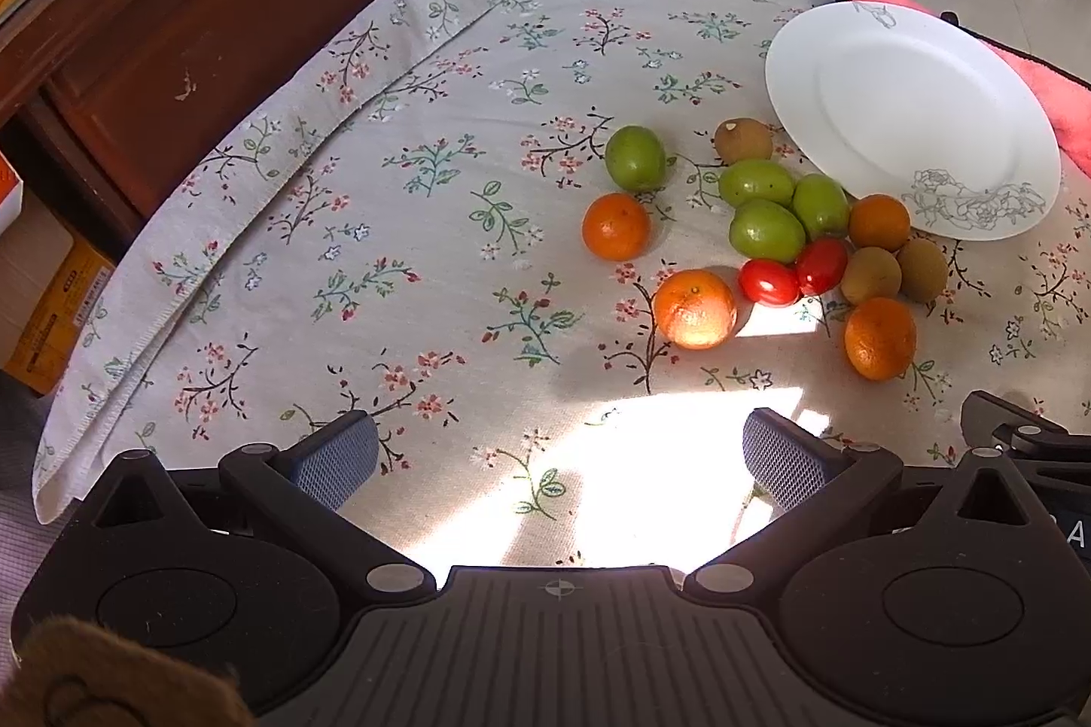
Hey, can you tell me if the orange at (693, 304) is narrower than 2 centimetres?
no
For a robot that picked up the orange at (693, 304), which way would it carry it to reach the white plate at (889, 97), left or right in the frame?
right
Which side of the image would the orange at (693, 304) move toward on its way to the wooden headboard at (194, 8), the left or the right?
left
